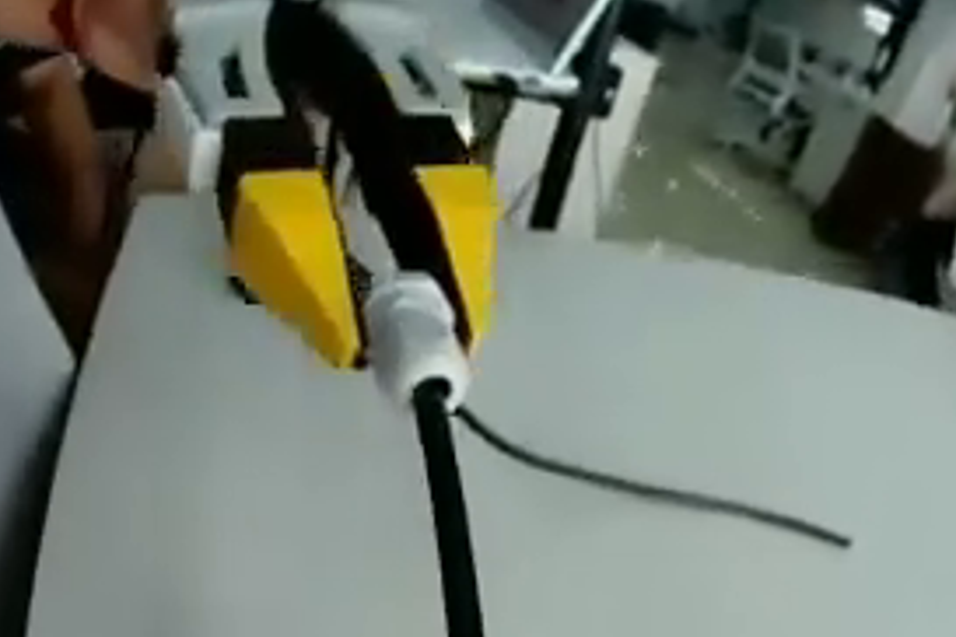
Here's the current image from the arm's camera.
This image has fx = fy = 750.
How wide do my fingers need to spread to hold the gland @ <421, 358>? Approx. 19 millimetres.
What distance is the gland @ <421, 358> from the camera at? Approx. 149 millimetres.
